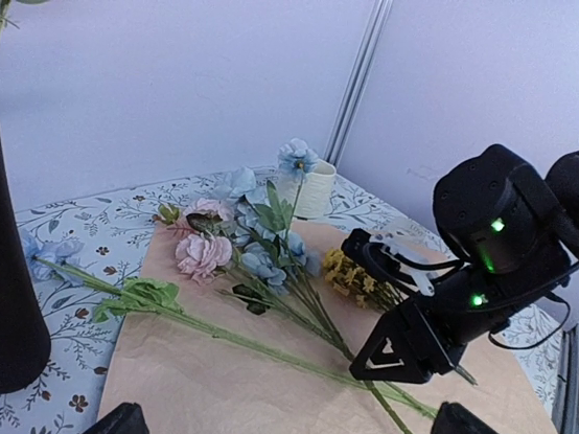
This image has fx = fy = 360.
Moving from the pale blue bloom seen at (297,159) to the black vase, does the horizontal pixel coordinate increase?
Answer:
no
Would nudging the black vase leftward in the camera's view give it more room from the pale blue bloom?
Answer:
yes
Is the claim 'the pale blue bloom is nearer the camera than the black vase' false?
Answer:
yes
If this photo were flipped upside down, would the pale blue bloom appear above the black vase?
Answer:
no
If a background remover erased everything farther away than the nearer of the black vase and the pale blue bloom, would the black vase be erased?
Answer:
no
